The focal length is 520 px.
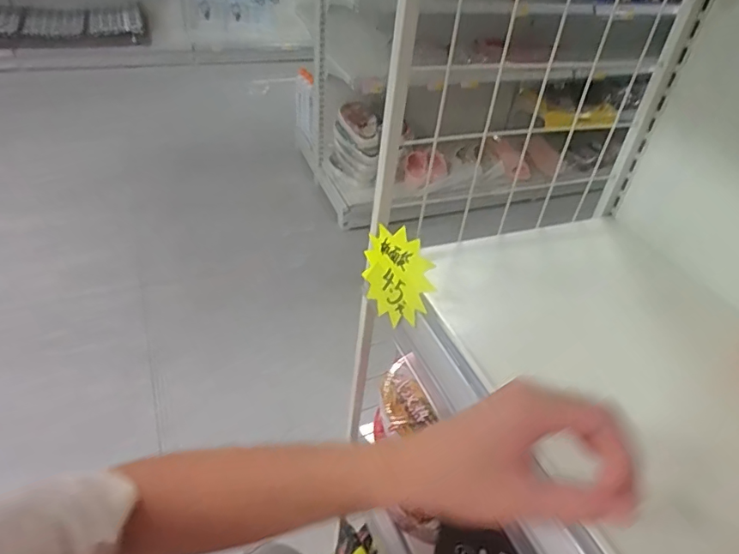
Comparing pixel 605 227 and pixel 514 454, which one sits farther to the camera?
pixel 605 227

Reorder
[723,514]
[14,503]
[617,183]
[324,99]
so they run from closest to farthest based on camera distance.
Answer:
1. [14,503]
2. [723,514]
3. [617,183]
4. [324,99]

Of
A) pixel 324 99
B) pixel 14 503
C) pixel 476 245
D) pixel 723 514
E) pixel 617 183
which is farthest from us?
pixel 324 99

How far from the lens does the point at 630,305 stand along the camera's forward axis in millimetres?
496

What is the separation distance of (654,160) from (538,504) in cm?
45.7

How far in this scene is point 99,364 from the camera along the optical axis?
157.9 cm

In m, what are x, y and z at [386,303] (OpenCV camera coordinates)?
(0.017, 0.025, 0.485)

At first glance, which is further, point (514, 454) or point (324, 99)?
point (324, 99)

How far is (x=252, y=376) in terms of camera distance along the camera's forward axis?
1676mm

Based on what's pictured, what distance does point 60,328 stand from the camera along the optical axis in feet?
5.100

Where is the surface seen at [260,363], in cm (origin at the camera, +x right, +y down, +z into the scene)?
(-34.8, 27.8, 168.7)

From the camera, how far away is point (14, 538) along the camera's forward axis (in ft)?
0.940

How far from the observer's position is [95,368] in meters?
1.582

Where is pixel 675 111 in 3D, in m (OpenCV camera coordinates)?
(0.326, -0.176, 0.532)

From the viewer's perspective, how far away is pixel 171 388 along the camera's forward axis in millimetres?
1619

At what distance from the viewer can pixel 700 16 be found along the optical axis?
48.3cm

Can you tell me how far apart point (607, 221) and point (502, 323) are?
0.237m

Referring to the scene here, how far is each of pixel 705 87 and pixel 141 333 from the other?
1509mm

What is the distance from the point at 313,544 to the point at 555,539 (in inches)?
32.82

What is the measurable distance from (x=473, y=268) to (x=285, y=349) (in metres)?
1.275

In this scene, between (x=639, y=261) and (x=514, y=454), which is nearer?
(x=514, y=454)

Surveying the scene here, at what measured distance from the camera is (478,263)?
526mm
